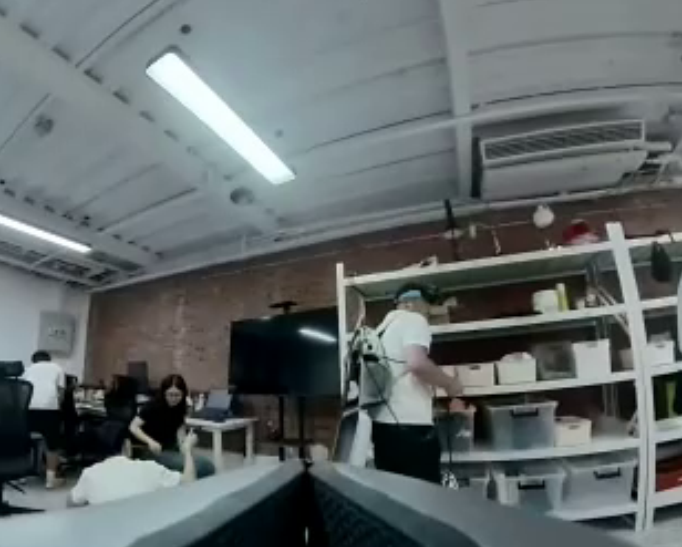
(1) From where this photo was taken, how far away is the spot at pixel (176, 282)? Don't use digits.
Solution: Three hundred ninety-four centimetres.
(2) From where this photo was taken, how far away is the spot at pixel (326, 23)? Don't use digits.
Solution: One hundred fifty-five centimetres.
(3) From where this photo was taken, how far away is the spot at pixel (587, 173)? Don't use digits.
Solution: Two hundred thirty-two centimetres.
